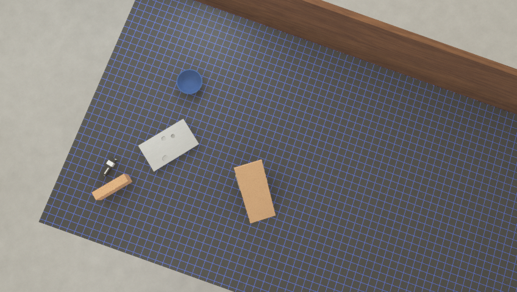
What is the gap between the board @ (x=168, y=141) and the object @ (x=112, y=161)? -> 0.075 meters
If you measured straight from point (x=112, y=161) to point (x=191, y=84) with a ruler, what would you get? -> 0.332 meters
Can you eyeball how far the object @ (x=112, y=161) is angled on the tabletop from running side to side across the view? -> 59 degrees
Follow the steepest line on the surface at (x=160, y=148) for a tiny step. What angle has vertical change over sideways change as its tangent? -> 0 degrees
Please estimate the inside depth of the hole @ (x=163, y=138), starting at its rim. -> 0.004 meters
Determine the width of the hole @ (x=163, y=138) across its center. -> 0.014 meters
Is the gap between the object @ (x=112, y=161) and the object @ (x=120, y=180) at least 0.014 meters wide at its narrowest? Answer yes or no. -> yes
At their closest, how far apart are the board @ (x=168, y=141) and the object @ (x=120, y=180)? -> 0.070 meters
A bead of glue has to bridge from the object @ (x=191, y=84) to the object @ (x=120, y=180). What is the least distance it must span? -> 0.296 meters
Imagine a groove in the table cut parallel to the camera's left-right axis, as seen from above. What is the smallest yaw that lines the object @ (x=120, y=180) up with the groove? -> 32 degrees
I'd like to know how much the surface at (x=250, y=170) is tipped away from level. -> 35 degrees
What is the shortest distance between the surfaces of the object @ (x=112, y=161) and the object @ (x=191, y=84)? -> 0.281 meters
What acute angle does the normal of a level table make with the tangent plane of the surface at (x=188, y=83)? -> 90 degrees
